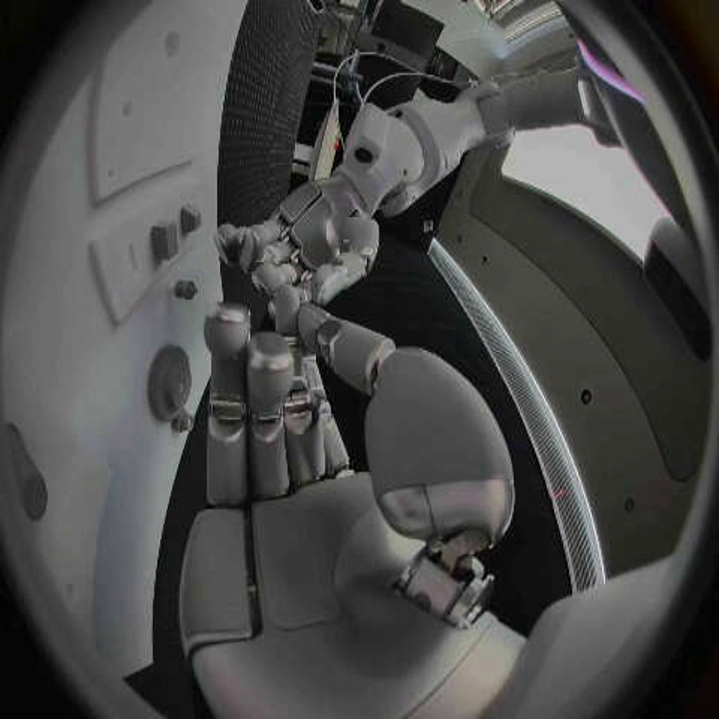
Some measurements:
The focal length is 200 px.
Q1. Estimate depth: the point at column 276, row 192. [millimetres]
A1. 401

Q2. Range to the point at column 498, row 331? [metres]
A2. 1.630

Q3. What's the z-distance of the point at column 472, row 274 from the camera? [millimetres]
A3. 2067

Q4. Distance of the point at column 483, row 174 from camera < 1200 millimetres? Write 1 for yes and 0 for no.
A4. 0

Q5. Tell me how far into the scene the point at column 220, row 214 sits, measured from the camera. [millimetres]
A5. 200

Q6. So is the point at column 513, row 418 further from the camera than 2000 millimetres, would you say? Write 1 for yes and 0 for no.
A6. 0

